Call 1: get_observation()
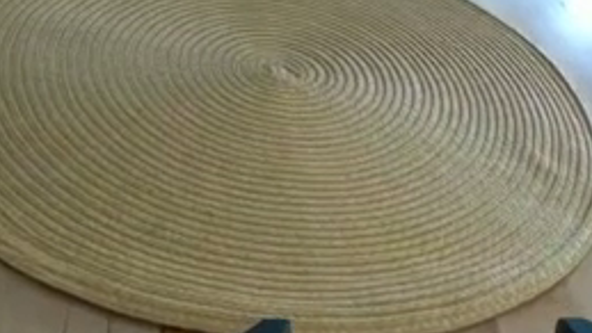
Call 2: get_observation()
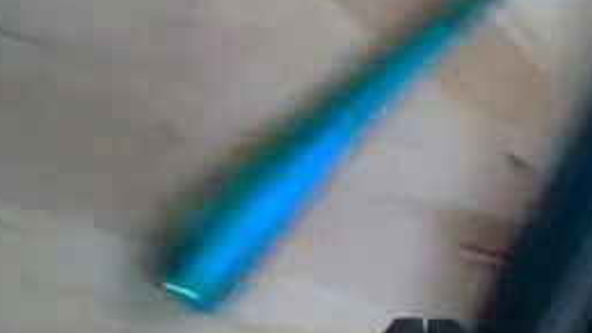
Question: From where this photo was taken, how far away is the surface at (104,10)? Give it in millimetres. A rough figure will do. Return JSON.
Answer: {"estimate_mm": 91}

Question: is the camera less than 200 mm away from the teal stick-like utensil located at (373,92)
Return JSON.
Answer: {"estimate": true}

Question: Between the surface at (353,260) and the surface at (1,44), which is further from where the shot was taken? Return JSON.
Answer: {"estimate": "surface at (353,260)"}

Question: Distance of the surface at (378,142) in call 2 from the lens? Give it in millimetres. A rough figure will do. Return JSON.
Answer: {"estimate_mm": 139}

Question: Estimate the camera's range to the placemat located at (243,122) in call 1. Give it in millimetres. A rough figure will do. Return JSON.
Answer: {"estimate_mm": 348}

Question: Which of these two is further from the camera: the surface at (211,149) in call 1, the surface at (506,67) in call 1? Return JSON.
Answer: {"estimate": "surface at (506,67) in call 1"}

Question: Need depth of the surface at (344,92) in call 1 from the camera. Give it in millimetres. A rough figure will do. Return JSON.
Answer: {"estimate_mm": 381}

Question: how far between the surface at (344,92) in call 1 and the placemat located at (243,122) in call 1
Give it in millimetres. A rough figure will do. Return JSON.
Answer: {"estimate_mm": 61}

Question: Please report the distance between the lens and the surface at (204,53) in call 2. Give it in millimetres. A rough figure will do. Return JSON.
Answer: {"estimate_mm": 104}

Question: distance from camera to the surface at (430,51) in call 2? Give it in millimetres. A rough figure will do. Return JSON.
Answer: {"estimate_mm": 138}

